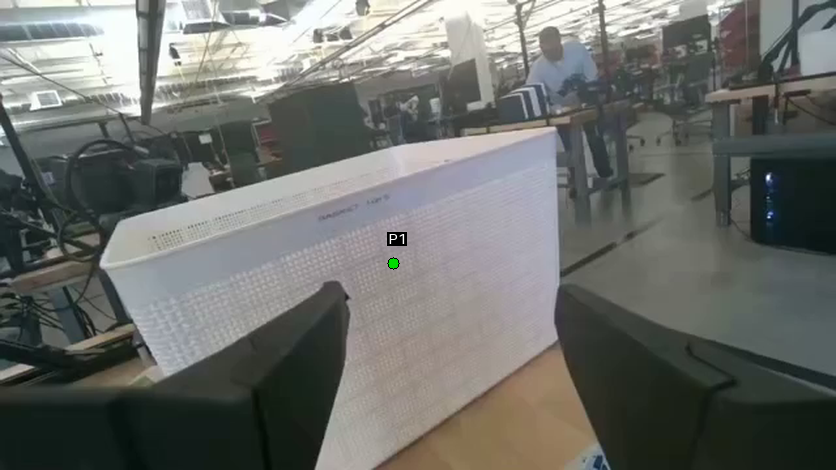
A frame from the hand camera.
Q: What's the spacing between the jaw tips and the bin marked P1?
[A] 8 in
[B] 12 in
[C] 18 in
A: A
